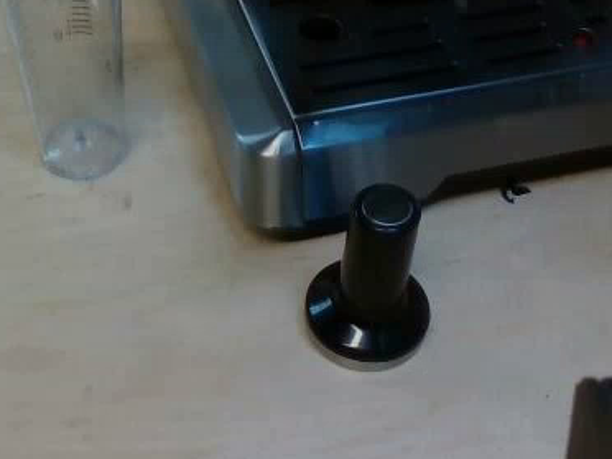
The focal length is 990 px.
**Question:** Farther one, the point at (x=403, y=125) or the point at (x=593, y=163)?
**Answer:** point at (x=593, y=163)

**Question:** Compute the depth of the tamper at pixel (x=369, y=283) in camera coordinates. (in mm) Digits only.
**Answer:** 368

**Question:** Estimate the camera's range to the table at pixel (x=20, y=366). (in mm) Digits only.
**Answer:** 380

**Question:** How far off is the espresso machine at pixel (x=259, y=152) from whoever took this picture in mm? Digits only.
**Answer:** 397

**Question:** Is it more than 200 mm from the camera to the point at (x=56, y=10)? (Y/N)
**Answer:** Y

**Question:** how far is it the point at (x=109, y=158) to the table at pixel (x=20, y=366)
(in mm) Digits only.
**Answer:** 112

